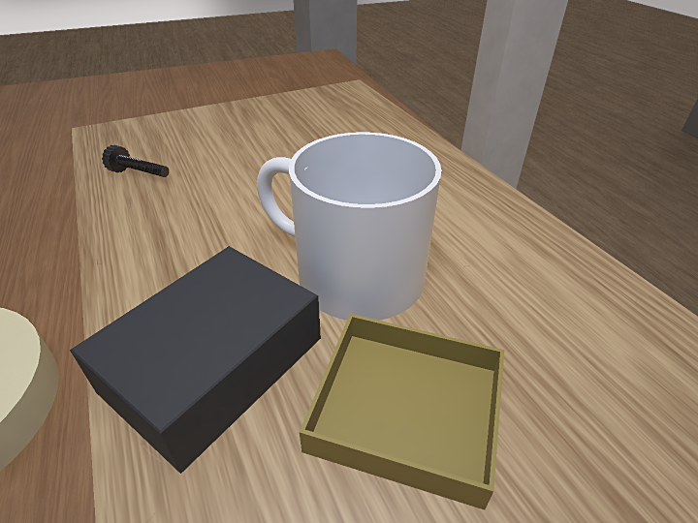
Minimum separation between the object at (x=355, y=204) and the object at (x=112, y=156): 5 in
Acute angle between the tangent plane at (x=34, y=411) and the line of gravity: 0 deg
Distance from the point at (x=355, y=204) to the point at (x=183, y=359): 4 in
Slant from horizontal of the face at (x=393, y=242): 90 deg
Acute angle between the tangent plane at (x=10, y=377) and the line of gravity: 90 deg
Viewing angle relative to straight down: 49 deg
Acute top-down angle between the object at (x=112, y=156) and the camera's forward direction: 66 deg
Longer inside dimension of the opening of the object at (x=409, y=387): 3 in
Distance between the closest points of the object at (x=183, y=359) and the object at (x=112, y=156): 6 in
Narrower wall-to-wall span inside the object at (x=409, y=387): 3 in
